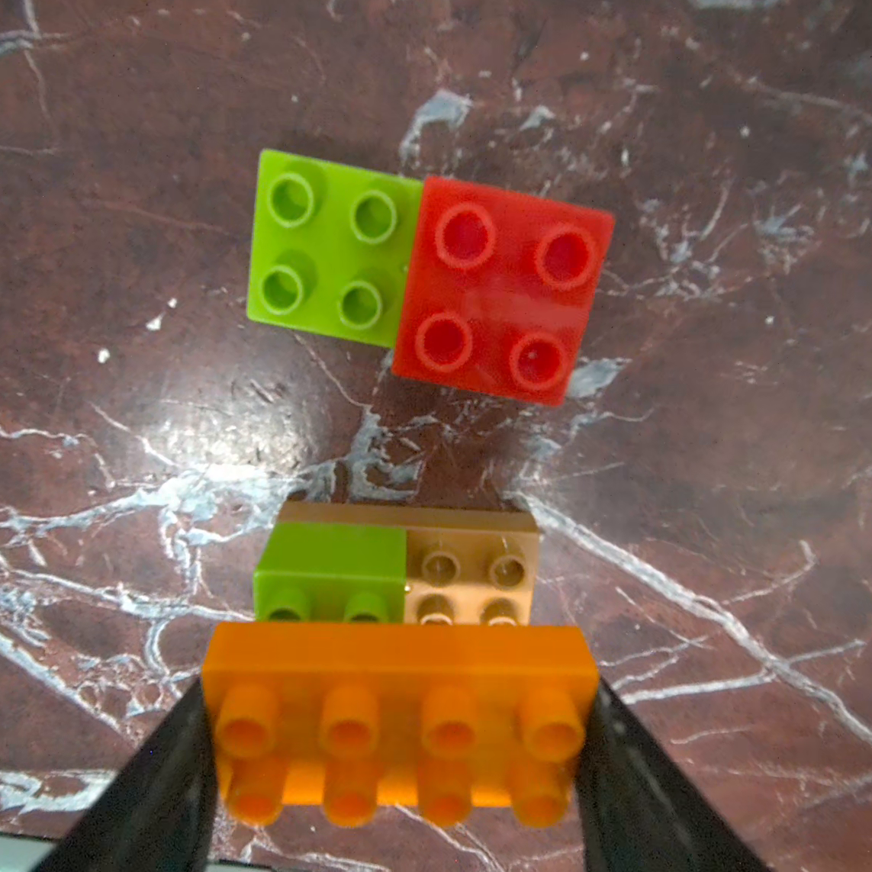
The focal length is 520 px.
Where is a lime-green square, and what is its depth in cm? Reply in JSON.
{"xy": [332, 571], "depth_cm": 10.7}
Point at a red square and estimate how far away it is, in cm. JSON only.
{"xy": [502, 286], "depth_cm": 8.7}
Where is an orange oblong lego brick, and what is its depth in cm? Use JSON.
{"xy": [399, 661], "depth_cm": 8.1}
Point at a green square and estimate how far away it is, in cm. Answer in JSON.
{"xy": [332, 250], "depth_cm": 10.4}
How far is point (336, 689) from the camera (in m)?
0.080
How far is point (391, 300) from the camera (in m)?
0.106
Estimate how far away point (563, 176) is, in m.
0.108
